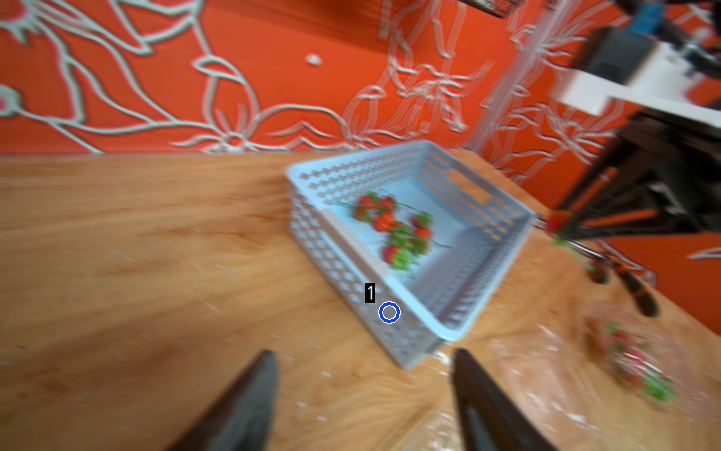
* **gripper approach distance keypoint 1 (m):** 0.091
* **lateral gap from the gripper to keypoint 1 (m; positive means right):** 0.022
